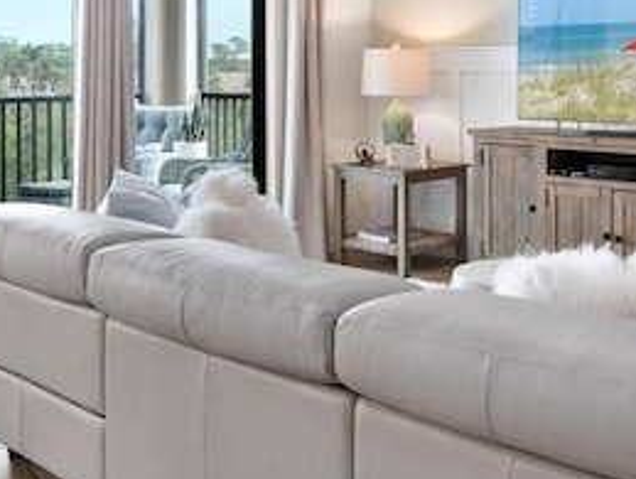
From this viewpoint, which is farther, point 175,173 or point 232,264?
point 175,173

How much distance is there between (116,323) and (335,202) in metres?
3.75

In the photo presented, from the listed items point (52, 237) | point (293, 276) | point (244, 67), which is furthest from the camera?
point (244, 67)

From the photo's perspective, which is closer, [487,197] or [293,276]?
[293,276]

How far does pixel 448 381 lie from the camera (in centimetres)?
140

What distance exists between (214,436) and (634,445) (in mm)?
934

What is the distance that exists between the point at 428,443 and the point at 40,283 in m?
1.29

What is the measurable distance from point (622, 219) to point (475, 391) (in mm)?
3189

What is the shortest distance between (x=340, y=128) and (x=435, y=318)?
179 inches

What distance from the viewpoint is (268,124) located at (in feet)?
18.8

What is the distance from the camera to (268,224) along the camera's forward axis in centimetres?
258

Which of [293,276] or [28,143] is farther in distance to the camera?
[28,143]

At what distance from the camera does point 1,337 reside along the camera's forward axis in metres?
2.66

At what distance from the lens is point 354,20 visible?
5962 mm

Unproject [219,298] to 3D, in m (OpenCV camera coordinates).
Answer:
(-0.18, 0.10, 1.84)

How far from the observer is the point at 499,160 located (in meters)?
4.91

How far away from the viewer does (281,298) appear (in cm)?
173

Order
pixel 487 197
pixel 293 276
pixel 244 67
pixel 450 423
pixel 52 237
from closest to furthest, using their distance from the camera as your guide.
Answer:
pixel 450 423 → pixel 293 276 → pixel 52 237 → pixel 487 197 → pixel 244 67

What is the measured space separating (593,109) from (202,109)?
268cm

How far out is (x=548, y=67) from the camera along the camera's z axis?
4776 millimetres

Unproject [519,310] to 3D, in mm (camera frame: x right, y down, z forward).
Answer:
(304, 106, 1443)

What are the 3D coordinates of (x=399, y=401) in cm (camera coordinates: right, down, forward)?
(13, 24, 149)

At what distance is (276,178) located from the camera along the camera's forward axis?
5.73 metres
